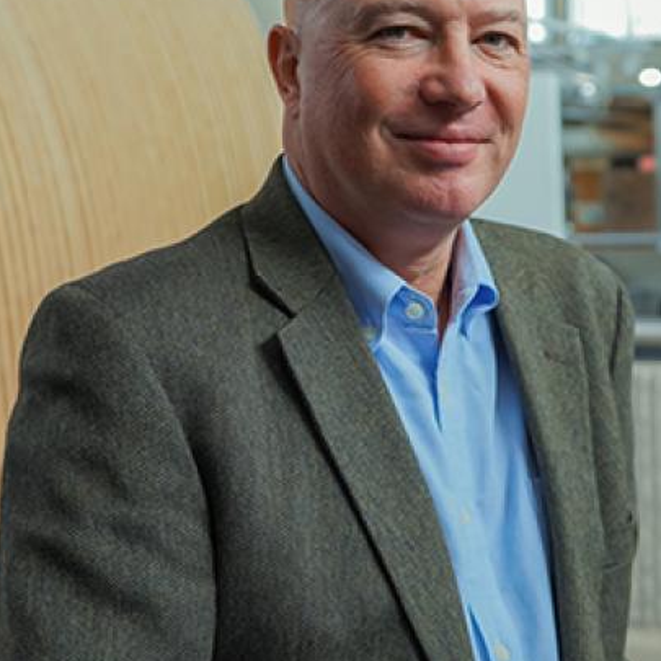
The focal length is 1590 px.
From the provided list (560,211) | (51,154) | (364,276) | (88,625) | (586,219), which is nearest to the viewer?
(88,625)

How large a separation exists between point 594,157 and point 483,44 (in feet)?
98.1

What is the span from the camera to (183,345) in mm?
1179

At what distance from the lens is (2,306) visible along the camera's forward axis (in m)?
2.90

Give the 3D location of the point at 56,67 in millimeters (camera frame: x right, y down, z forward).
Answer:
(-530, -508, 3078)

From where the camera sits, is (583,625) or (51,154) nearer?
(583,625)

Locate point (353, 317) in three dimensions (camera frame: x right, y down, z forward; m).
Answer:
(0.02, -0.01, 1.26)

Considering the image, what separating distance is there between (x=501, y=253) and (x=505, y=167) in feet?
0.49

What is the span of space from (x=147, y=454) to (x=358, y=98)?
1.07 ft

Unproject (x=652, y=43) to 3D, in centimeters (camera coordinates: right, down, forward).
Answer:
(560, -501, 2739)

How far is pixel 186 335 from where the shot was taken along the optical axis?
3.89 ft

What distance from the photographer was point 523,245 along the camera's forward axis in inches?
57.7

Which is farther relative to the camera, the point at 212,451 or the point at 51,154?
the point at 51,154

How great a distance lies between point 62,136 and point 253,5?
5608mm

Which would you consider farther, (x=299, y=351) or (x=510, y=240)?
(x=510, y=240)

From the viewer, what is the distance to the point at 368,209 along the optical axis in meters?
1.27

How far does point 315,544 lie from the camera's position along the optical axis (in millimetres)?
1178

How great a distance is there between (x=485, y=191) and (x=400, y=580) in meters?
0.31

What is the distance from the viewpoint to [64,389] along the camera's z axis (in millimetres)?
1156

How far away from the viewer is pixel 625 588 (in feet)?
4.60

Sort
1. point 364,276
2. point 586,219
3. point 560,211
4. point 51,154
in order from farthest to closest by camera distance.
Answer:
point 586,219, point 560,211, point 51,154, point 364,276

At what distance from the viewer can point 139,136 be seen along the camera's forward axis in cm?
329

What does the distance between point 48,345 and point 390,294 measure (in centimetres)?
28
